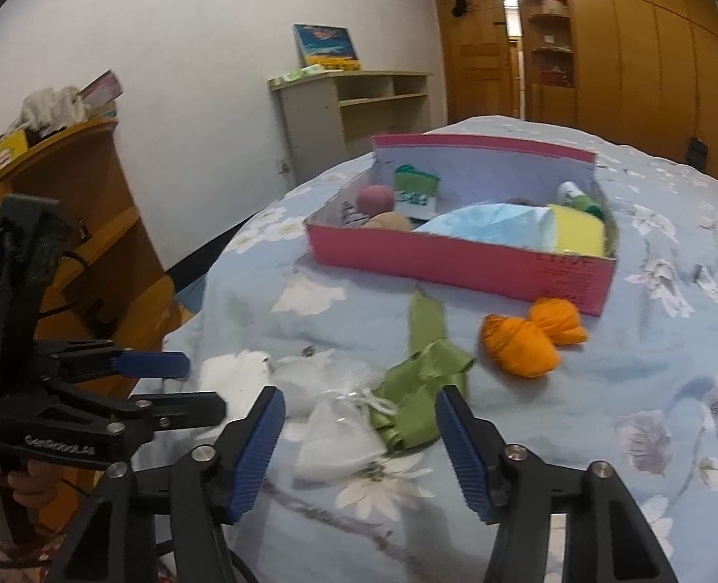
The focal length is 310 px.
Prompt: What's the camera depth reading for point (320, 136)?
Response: approx. 144 centimeters

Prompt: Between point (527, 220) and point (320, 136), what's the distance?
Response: approx. 146 centimeters

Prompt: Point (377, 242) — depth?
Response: approx. 26 centimeters

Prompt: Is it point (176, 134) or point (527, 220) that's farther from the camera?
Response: point (176, 134)

